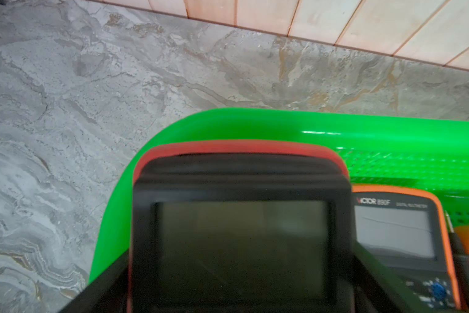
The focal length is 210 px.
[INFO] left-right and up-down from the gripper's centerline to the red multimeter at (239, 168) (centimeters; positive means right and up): (-0.1, 4.9)
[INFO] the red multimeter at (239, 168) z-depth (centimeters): 6.6
